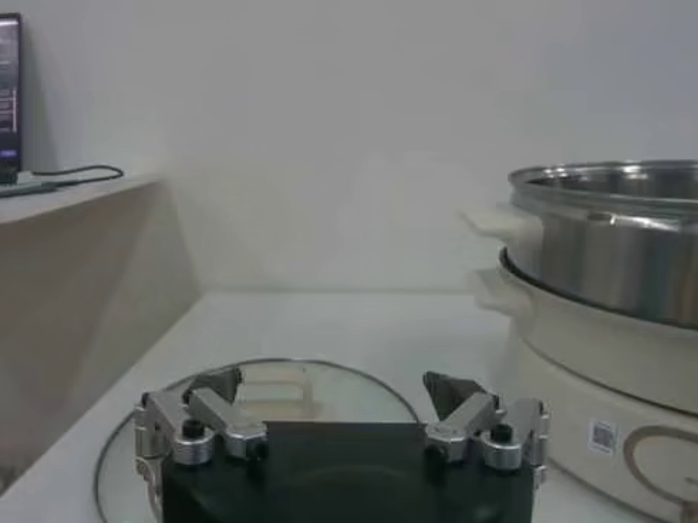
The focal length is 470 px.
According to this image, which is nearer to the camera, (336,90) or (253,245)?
(336,90)

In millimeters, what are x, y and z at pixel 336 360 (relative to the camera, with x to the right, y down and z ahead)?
(-16, 117, 554)

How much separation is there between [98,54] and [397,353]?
2.195 feet

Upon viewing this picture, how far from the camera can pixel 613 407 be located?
33.6cm

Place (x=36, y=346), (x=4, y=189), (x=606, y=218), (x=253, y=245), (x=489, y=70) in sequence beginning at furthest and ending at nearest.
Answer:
(x=36, y=346) → (x=253, y=245) → (x=489, y=70) → (x=4, y=189) → (x=606, y=218)

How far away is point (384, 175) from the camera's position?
2.430 feet

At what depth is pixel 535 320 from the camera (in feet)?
1.250

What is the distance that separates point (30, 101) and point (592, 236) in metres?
0.875

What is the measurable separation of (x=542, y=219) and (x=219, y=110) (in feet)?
1.841

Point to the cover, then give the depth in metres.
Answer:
(273,387), 0.411 metres

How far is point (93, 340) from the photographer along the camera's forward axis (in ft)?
2.806

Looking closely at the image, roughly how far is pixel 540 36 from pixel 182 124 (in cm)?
55.2

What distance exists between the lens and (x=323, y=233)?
76.9cm

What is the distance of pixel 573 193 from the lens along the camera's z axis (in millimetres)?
328

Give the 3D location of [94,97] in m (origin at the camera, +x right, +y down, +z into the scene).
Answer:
(-0.426, -0.275, 0.755)

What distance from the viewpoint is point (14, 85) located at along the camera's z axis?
0.728 metres

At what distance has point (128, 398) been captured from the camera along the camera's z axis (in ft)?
1.558
